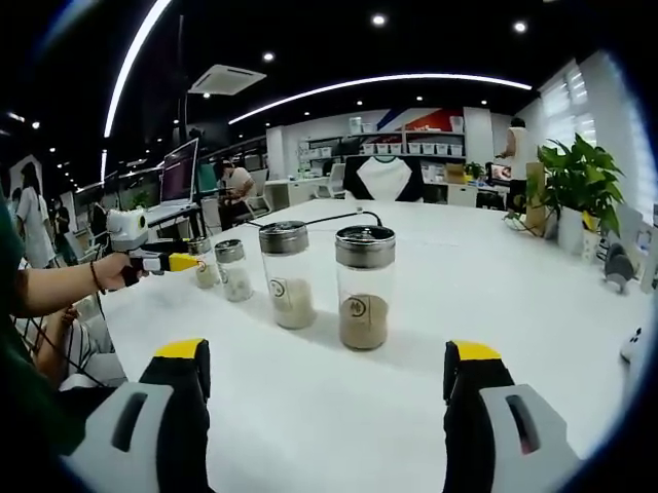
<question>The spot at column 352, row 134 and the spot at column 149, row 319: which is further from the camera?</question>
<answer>The spot at column 352, row 134</answer>
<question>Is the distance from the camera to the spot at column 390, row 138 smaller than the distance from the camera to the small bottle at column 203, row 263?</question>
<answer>Nope</answer>
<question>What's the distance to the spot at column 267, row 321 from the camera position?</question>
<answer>10.3 in</answer>
